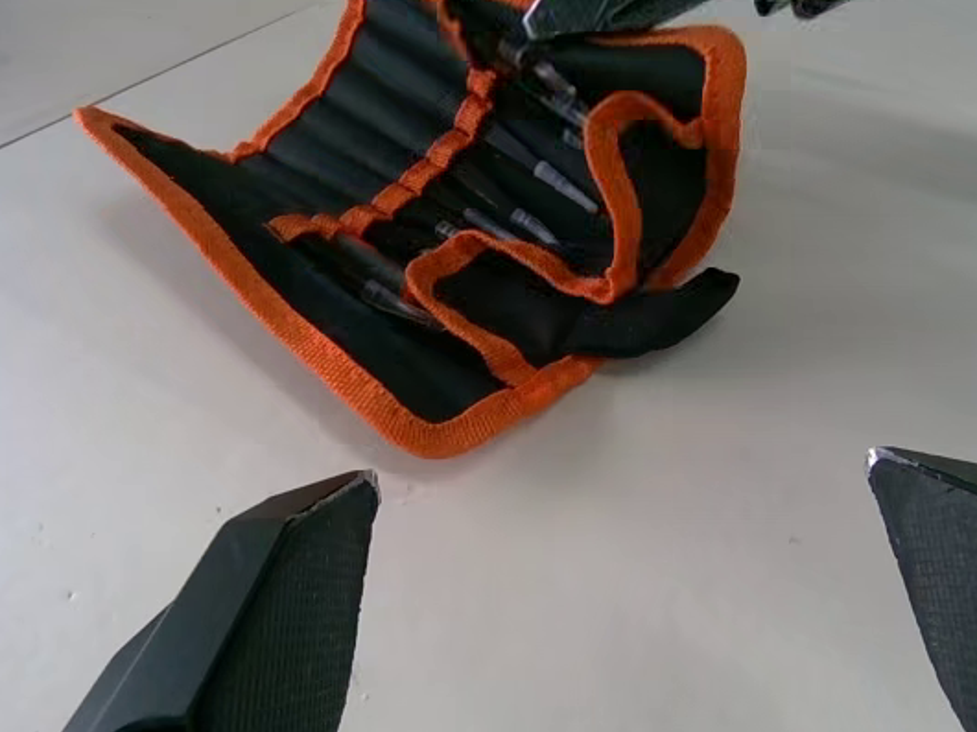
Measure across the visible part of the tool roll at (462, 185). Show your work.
Physical span ≈ 14.7 cm
Endpoints: (239, 296), (740, 48)
Apparent span = √((740 − 239)² + (296 − 48)²) = 559 px
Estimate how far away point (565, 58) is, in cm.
19.9
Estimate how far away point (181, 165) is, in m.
0.220
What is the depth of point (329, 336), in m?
0.195
